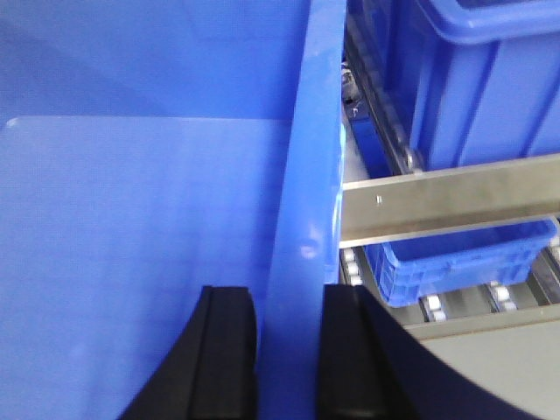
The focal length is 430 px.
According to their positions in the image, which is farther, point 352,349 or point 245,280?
point 245,280

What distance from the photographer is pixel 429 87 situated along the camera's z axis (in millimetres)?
378

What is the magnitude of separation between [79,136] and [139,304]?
6.57 inches

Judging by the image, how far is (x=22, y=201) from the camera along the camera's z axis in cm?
34.2

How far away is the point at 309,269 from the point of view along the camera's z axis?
119mm

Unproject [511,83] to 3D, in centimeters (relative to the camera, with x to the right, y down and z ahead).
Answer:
(18.8, -9.0, 35.3)

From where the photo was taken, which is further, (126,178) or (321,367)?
(126,178)

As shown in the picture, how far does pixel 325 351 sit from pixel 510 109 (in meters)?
0.36

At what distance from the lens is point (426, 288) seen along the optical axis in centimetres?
88.8

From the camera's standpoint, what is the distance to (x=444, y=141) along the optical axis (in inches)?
15.81

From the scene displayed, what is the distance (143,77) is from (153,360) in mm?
202

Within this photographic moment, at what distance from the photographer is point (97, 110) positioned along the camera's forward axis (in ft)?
1.23

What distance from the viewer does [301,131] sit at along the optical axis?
0.526ft

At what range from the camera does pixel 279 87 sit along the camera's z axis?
33.1 centimetres

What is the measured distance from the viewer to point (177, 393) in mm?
74

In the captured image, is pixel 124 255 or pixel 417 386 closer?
pixel 417 386

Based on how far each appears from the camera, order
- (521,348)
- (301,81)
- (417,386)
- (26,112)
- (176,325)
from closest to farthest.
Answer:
1. (417,386)
2. (301,81)
3. (176,325)
4. (26,112)
5. (521,348)

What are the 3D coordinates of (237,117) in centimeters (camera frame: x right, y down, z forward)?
(-3.4, -6.5, 36.2)

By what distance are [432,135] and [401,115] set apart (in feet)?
0.27

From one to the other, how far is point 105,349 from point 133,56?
0.661 ft

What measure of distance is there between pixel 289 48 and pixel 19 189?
239mm

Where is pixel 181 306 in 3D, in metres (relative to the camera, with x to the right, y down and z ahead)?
(-0.063, 0.072, 0.282)

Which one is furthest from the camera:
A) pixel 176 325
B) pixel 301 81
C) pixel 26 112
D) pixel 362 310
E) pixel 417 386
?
pixel 26 112
